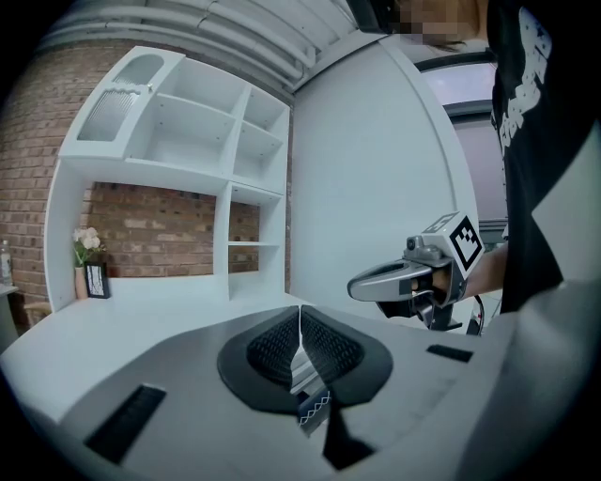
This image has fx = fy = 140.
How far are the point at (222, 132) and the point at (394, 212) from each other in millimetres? 986 mm
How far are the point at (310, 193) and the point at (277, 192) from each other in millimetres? 403 mm
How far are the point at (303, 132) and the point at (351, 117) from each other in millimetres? 483 mm
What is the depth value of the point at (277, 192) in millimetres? 699 mm
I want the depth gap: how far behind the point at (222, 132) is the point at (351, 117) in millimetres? 174 mm
